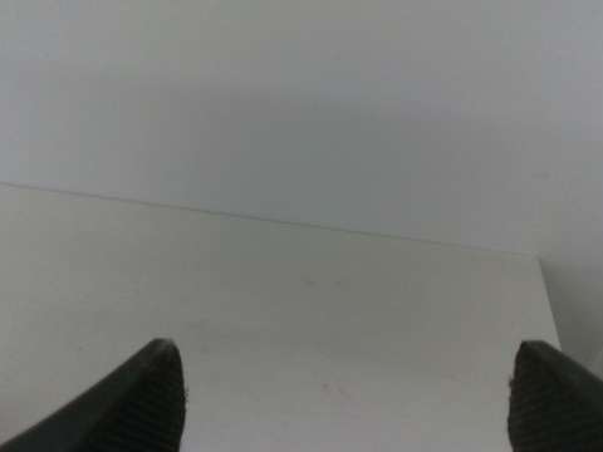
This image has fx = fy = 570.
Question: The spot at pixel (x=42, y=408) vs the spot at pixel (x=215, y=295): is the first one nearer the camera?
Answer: yes

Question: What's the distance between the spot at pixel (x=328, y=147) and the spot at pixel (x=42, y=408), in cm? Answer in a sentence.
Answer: The spot at pixel (x=328, y=147) and the spot at pixel (x=42, y=408) sit about 36.7 centimetres from each other.

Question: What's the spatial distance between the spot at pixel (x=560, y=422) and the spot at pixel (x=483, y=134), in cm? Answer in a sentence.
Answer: The estimated distance from the spot at pixel (x=483, y=134) to the spot at pixel (x=560, y=422) is 52.5 centimetres.

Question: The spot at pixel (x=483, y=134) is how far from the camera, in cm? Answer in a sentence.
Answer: The spot at pixel (x=483, y=134) lies at roughly 58.5 centimetres from the camera.

